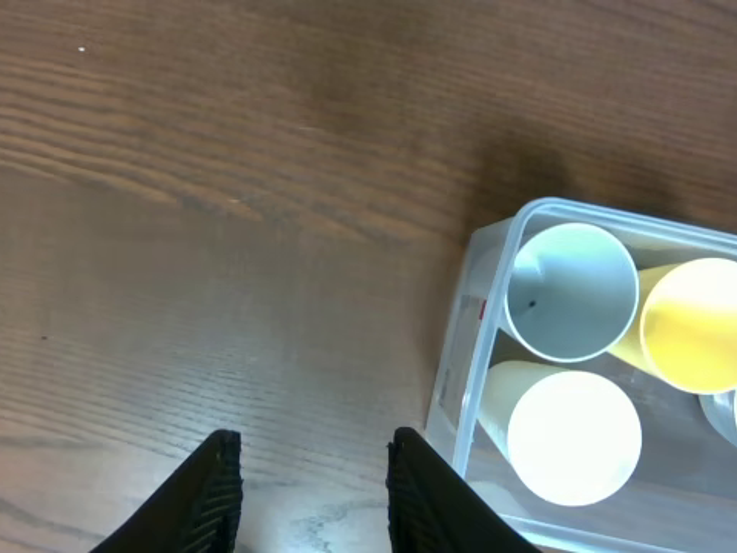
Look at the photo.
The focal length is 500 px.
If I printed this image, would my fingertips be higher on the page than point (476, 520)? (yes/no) Yes
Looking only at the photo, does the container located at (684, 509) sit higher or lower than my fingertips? Lower
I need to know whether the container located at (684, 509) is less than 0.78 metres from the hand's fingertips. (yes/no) Yes
